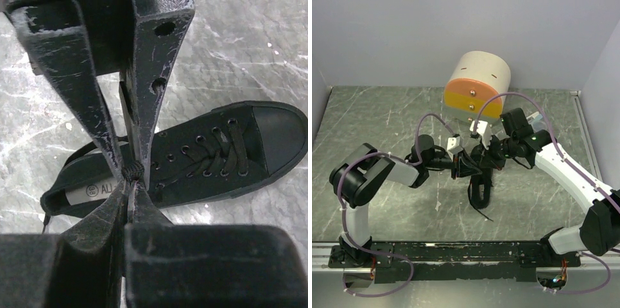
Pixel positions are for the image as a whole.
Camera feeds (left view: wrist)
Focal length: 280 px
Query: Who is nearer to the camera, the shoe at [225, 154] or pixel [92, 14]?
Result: pixel [92, 14]
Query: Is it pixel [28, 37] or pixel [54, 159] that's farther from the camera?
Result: pixel [54, 159]
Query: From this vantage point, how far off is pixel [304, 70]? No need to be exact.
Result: 290 mm
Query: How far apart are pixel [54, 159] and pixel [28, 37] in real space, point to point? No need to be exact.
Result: 234 mm
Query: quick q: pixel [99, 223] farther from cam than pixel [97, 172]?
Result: no
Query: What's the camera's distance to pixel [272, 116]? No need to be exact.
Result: 252 mm
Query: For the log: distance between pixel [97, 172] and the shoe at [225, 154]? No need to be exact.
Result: 116 mm
